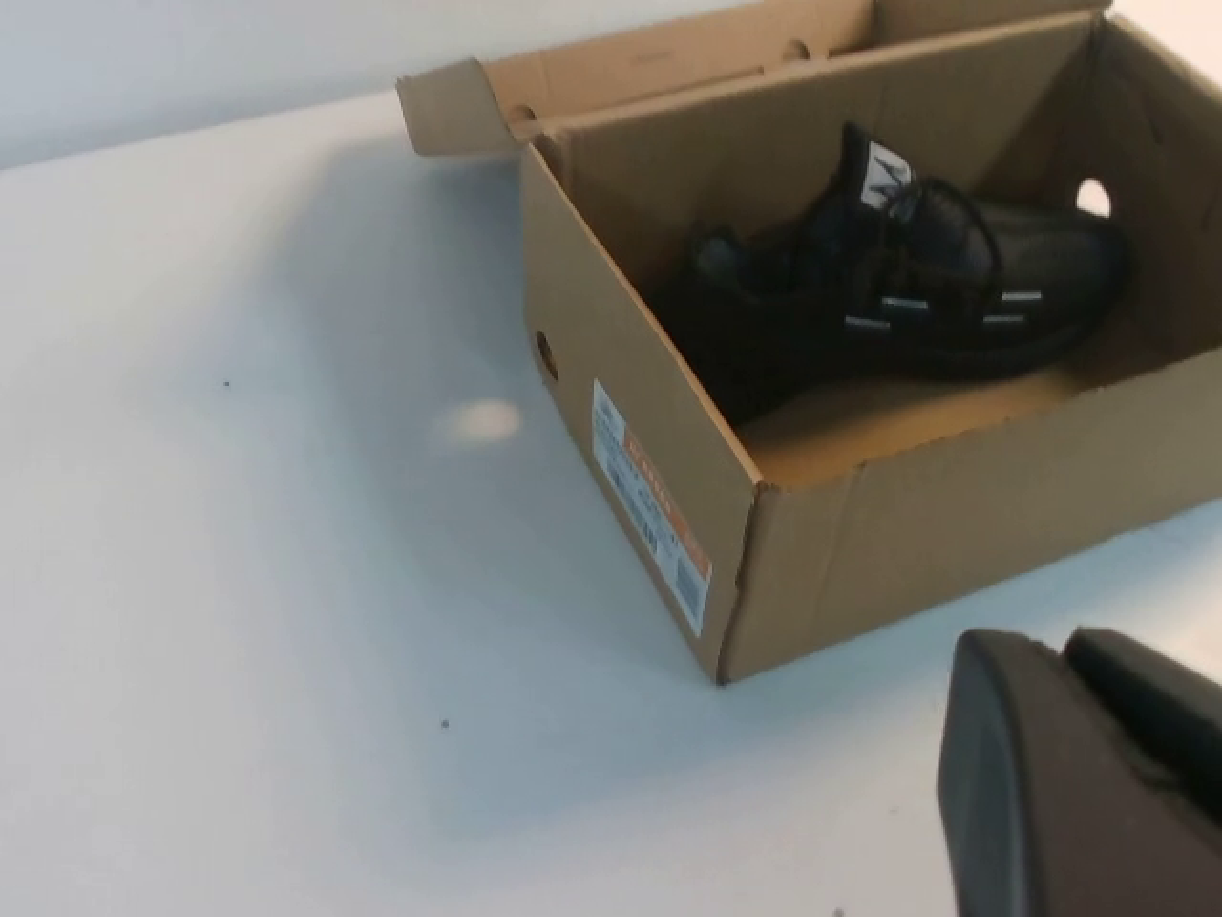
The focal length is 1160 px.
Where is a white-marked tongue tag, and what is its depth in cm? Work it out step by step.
Position in the image: (888, 172)
Edge pixels: (884, 206), (892, 151)
Apparent span = √((892 - 884)² + (206 - 151)²) = 56 px
Physical span ≈ 2.2 cm
Distance from the camera = focal length · physical span / apparent span = 1160 · 2.2 / 56 = 45.6 cm
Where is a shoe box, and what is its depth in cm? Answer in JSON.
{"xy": [875, 501], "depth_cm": 38.7}
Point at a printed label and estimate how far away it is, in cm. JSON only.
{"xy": [659, 524], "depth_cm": 45.2}
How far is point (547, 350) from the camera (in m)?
0.53
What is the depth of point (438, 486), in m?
0.52
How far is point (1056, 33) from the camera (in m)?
0.56
